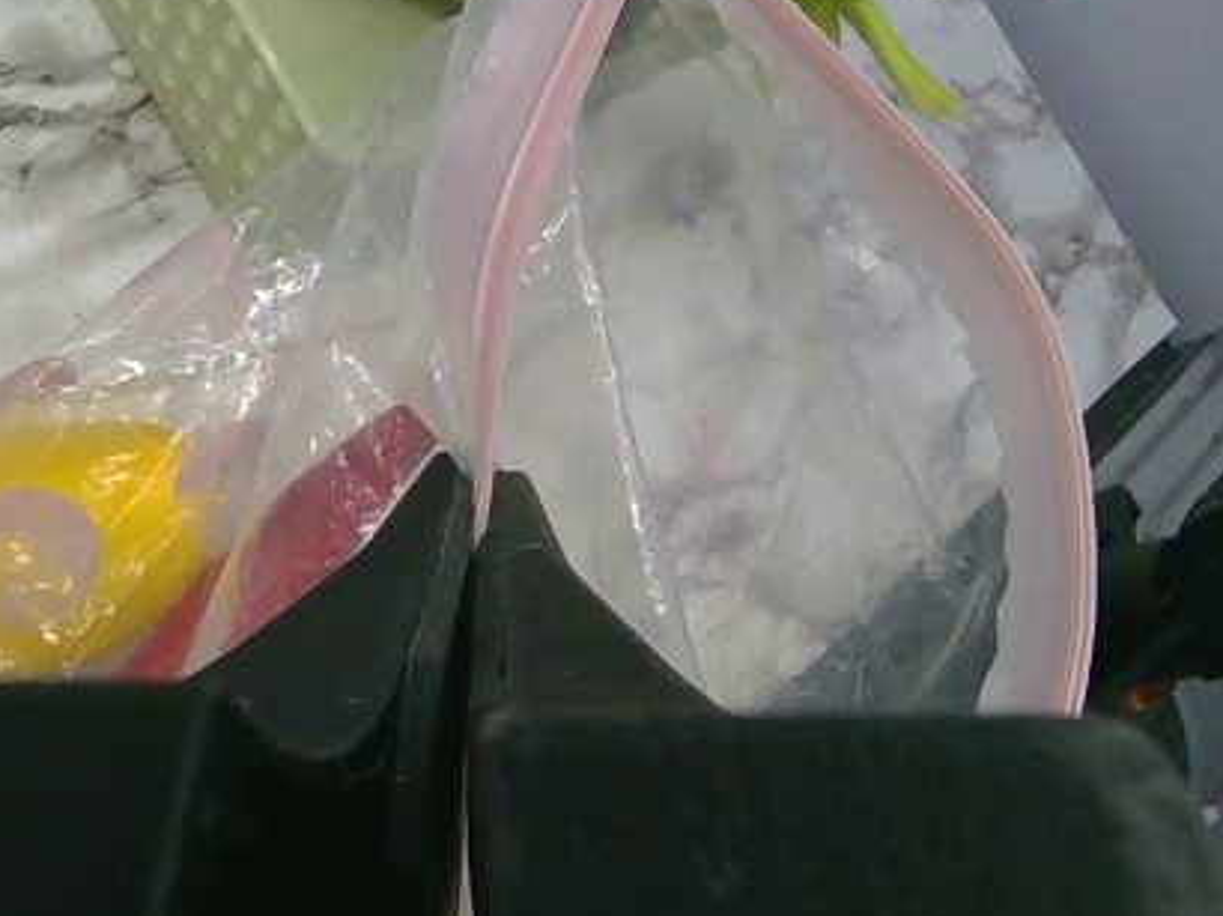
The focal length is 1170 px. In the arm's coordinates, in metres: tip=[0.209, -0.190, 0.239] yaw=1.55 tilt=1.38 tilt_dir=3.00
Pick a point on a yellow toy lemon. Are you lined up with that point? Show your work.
Yellow toy lemon: at (16, 544)
Where the gripper would land, going straight down: (79, 736)
Error right in the image ≈ -0.036 m
Error up in the image ≈ 0.027 m
Image right, in the arm's axes = (cos(yaw), sin(yaw)) = (cos(1.55), sin(1.55)) = (0.021, 1.000)
Image up, in the arm's axes = (-sin(yaw), cos(yaw)) = (-1.000, 0.021)
Move = error right × image right + error up × image up = -0.036 × (0.021, 1.000) + 0.027 × (-1.000, 0.021) = (-0.028, -0.035) m
Goal = tip + move = (0.209, -0.190) + (-0.028, -0.035) = (0.181, -0.225) m
Length of the move = √((-0.028)² + (-0.035)²) = 0.045 m
Lined up (within 0.02 m)? 0.045 ≥ 0.02, so no
